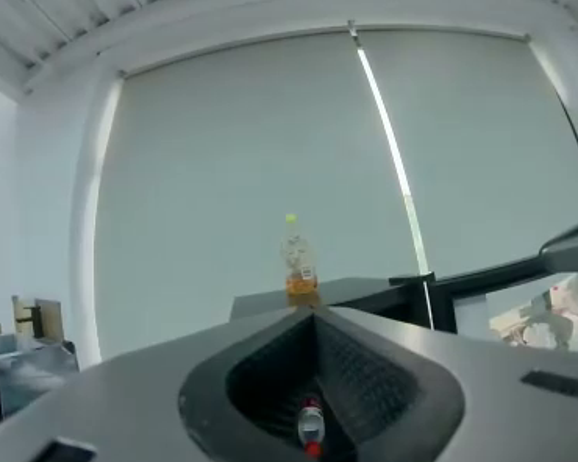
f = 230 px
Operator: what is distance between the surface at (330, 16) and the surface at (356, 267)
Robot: 166.8 centimeters
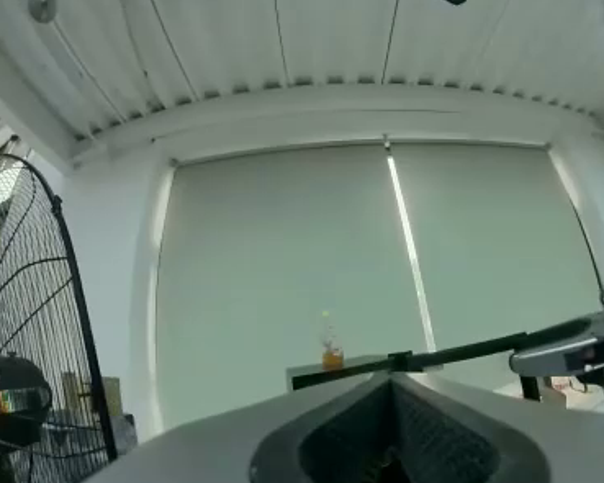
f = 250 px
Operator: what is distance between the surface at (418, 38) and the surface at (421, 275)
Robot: 175.5 centimeters
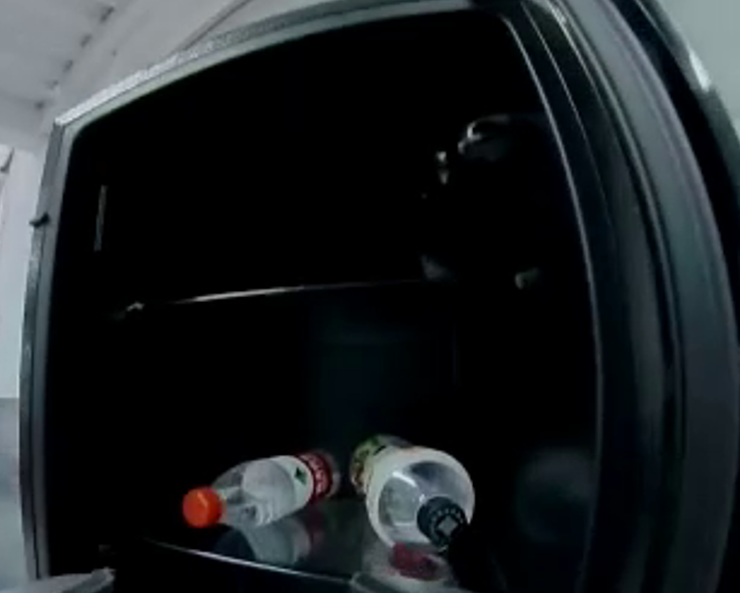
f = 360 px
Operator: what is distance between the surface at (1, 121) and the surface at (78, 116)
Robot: 309.5 centimeters
